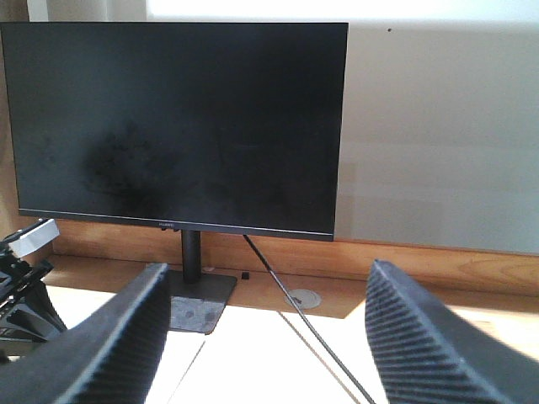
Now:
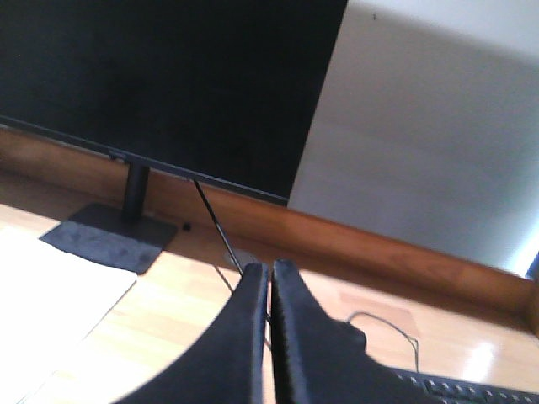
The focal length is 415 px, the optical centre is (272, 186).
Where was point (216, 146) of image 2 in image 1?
[253, 198]
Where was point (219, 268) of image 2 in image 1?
[282, 313]
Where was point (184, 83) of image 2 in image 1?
[211, 147]
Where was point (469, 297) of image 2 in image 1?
out of view
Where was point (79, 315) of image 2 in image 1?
[158, 385]
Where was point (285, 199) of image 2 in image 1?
[330, 234]
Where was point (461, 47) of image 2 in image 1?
[484, 35]
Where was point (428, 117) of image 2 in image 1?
[468, 111]
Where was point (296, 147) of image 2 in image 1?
[329, 182]
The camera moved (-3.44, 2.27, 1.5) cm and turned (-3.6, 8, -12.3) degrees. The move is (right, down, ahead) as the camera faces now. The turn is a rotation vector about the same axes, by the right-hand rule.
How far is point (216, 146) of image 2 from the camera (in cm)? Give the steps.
In image 1: (253, 198)
Lens distortion: small
With the camera's turn undone = (253, 198) rotated by (3.6, -8, 12.3) degrees = (195, 161)
Shift in x = 195 - 216 = -21 px
Pixels from centre = 195 - 272 = -77 px
Depth = (focal length × move right - pixels from centre × move ahead) / shift = (415 × (-3.44) - (-77) × 1.5) / (-21) = (-1427.6 - (-115.5)) / (-21) = -1312.1 / (-21) = 62.5 cm
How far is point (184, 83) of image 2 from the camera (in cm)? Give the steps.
In image 1: (211, 147)
Lens distortion: small
With the camera's turn undone = (211, 147) rotated by (3.6, -8, 12.3) degrees = (163, 100)
Shift in x = 163 - 184 = -21 px
Pixels from centre = 163 - 272 = -109 px
Depth = (focal length × move right - pixels from centre × move ahead) / shift = (415 × (-3.44) - (-109) × 1.5) / (-21) = (-1427.6 - (-163.5)) / (-21) = -1264.1 / (-21) = 60.2 cm
